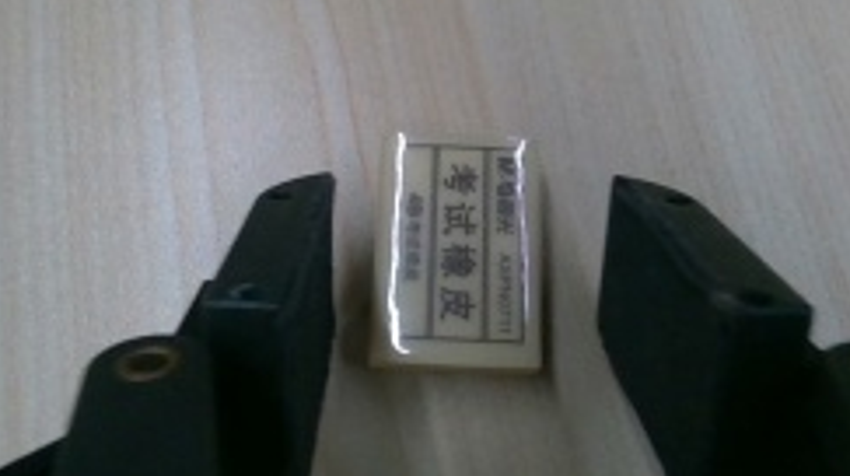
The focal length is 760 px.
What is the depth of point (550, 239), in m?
0.116
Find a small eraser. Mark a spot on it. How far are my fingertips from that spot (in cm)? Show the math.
Where the fingertips would meet: at (454, 222), depth ≈ 11.2 cm
Small eraser: at (459, 187), depth ≈ 10.5 cm
Forward = object depth − fingertip depth = 10.5 − 11.2 = -0.7 cm
Right of the fingertips ≈ 0.0 cm
Down from the fingertips ≈ -0.5 cm
Straight-line distance = √(forward² + right² + down²) = √((-0.7)² + 0.0² + (-0.5)²) = 0.9 cm
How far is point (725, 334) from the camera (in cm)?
6.6
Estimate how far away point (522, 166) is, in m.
0.106
